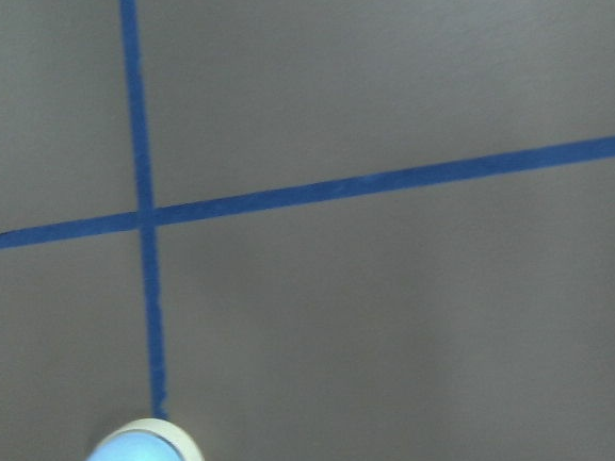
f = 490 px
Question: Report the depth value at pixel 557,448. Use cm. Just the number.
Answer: 24.2

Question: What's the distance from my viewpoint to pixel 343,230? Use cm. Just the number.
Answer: 26.5

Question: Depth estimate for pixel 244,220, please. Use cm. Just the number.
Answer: 27.5

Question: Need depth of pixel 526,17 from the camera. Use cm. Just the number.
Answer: 25.2

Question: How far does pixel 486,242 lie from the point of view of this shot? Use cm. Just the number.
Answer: 25.3

